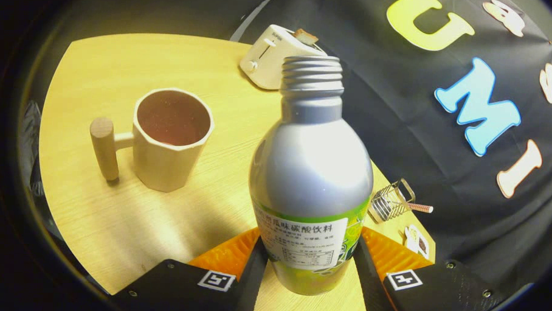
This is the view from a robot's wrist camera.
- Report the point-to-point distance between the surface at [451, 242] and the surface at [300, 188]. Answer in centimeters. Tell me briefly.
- They're about 94.8 centimetres apart.
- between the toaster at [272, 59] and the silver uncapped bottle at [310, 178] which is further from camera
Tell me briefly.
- The toaster.
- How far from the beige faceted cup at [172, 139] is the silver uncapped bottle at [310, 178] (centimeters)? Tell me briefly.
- My estimate is 23.9 centimetres.
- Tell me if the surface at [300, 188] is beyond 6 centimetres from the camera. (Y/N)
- Y.
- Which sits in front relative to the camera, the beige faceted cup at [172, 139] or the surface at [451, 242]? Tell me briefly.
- It looks like the beige faceted cup at [172, 139] is nearer.
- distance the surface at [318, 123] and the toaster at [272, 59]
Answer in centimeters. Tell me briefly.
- I get 45.0 centimetres.
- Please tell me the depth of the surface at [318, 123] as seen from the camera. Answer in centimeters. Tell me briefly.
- I'd estimate 8.3 centimetres.
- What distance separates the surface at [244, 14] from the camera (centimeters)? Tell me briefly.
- Roughly 76.6 centimetres.
